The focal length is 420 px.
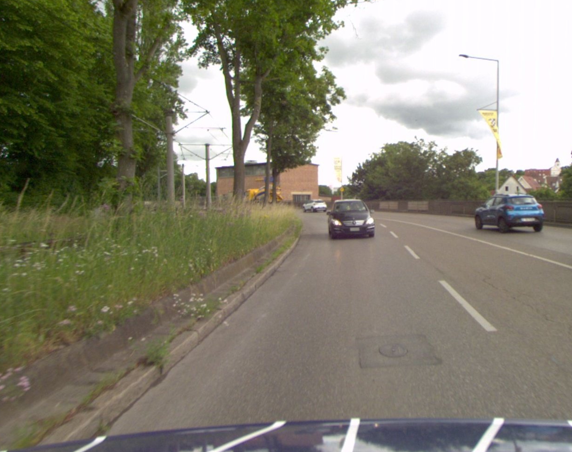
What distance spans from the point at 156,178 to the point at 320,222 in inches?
1091

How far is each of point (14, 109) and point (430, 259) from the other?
19716 millimetres

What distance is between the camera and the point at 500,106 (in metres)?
25.5

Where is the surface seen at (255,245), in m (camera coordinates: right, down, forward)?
(-0.59, 0.44, 10.48)

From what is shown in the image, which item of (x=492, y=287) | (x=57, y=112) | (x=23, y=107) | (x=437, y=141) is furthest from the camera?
(x=437, y=141)

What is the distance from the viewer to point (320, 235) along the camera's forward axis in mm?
20724

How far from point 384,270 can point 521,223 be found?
7.14m

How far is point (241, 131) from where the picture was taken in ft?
53.9

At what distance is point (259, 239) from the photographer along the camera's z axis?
434 inches

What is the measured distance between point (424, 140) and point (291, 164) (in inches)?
984

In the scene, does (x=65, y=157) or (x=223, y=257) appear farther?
(x=65, y=157)

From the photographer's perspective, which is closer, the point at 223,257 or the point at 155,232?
the point at 155,232

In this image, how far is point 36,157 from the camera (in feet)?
82.5

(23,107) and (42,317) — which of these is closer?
(42,317)

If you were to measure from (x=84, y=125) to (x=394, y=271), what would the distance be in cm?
2643

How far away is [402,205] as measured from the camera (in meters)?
39.5

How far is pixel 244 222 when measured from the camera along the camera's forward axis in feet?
30.9

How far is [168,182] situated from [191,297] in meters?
20.0

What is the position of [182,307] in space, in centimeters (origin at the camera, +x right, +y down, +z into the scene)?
(-126, 104, 588)

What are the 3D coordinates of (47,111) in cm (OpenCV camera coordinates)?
(-1278, -643, 2588)

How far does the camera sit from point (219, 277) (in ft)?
25.2

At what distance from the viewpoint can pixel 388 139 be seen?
236ft

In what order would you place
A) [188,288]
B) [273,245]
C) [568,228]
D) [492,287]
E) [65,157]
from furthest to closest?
1. [65,157]
2. [568,228]
3. [273,245]
4. [492,287]
5. [188,288]
